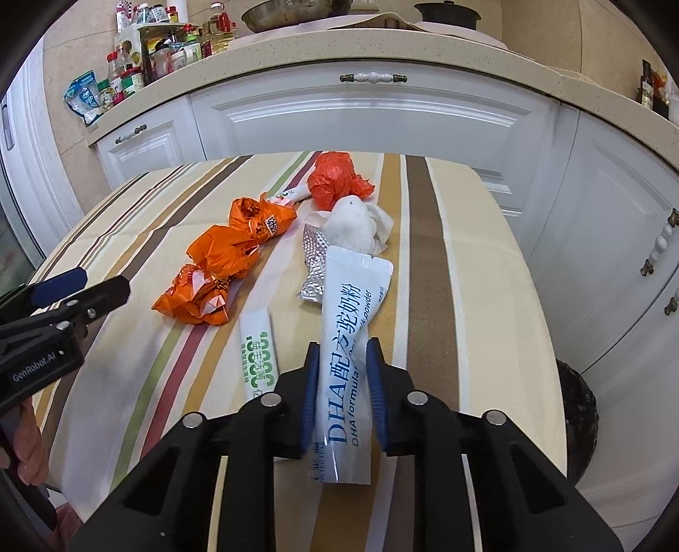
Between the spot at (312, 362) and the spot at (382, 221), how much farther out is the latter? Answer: ~7.4cm
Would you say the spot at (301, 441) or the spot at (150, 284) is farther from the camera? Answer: the spot at (150, 284)
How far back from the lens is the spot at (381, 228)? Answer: ~17.6cm
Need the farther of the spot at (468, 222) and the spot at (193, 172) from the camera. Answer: the spot at (193, 172)
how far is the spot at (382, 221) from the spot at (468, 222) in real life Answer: ~10.2cm
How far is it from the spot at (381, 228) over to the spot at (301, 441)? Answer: ~14.4cm
